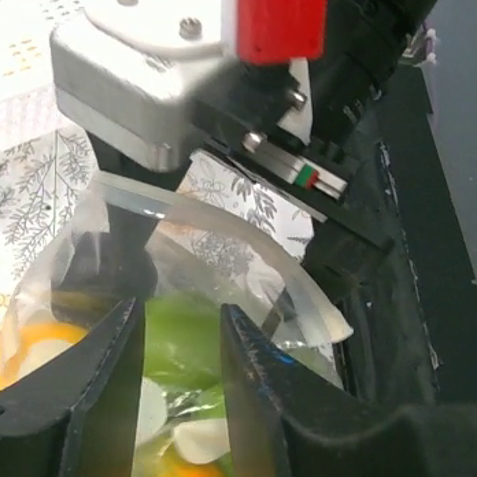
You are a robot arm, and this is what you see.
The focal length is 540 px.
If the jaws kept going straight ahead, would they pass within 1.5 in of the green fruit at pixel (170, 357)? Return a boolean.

false

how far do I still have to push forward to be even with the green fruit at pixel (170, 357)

0.027 m or so.

